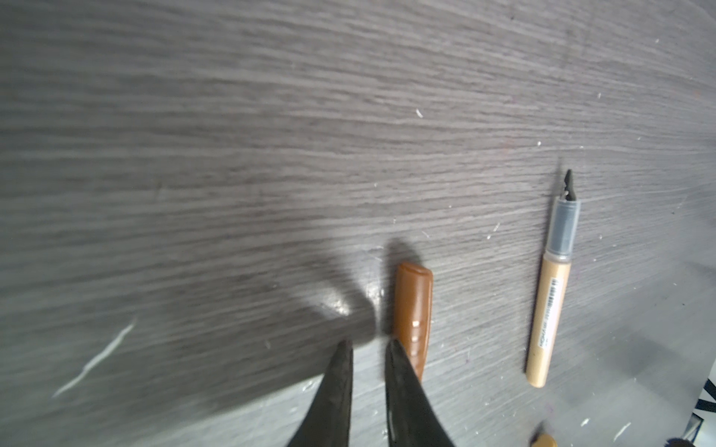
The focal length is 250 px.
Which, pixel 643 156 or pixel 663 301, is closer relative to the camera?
pixel 643 156

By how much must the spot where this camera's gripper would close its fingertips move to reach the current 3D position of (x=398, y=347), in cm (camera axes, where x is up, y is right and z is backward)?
(0.8, 1.1, 0.8)

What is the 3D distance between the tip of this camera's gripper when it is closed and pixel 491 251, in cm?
7.2

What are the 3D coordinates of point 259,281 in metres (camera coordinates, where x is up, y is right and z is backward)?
(-0.020, -0.033, -0.078)

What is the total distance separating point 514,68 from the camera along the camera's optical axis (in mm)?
98

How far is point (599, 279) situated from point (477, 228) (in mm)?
129

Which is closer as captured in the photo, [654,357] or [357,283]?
[357,283]

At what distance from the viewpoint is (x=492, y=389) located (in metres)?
0.146

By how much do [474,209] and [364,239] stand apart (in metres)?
0.051

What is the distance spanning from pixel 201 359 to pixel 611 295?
0.253 meters

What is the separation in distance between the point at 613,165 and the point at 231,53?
192mm

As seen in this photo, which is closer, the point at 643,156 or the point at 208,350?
the point at 208,350

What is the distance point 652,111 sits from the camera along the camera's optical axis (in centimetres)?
14.6

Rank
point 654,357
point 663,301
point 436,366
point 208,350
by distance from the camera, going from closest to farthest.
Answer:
point 208,350, point 436,366, point 663,301, point 654,357

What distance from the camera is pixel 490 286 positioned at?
12.3 cm

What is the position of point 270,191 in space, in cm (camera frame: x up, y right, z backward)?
(0.6, -2.8, -7.3)

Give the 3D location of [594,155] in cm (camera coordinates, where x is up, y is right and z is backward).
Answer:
(2.9, 12.1, -13.3)

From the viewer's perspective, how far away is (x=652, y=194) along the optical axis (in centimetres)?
17.1

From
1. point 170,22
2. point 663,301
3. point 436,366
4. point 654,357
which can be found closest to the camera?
point 170,22

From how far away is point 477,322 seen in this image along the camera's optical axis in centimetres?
12.6

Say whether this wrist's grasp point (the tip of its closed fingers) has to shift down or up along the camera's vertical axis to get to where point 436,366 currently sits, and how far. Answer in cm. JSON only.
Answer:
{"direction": "down", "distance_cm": 1.9}

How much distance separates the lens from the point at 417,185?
92 millimetres

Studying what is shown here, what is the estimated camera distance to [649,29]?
12.7cm

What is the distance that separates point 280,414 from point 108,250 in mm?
75

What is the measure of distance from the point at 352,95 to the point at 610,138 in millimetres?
149

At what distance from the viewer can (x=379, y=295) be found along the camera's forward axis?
3.82 inches

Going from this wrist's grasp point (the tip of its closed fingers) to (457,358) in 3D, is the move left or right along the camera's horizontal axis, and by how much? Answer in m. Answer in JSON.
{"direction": "right", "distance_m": 0.046}
